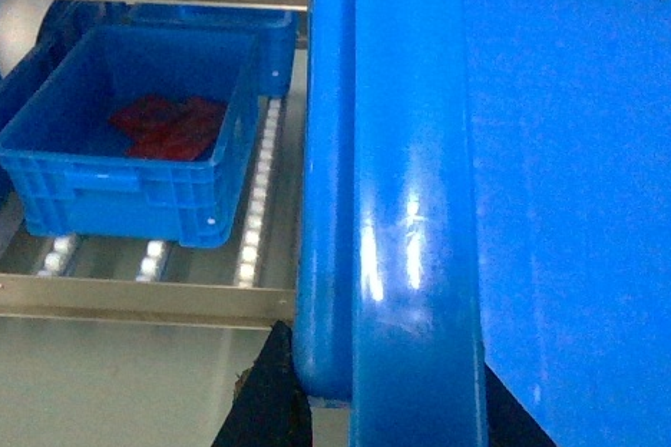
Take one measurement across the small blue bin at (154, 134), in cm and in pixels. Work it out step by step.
True size: about 34.8 cm
Edges: (11, 123), (251, 142)
Size in pixels = sqrt((251 - 11)^2 + (142 - 123)^2) = 241 px
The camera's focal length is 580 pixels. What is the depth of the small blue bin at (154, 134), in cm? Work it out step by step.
Depth = focal length * true size / size in pixels = 580 * 34.8 / 241 = 83.8 cm
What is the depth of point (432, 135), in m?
0.07
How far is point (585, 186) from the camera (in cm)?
24.2
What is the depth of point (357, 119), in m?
0.07
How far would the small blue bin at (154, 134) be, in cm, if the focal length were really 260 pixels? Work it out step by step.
Depth = focal length * true size / size in pixels = 260 * 34.8 / 241 = 37.5 cm
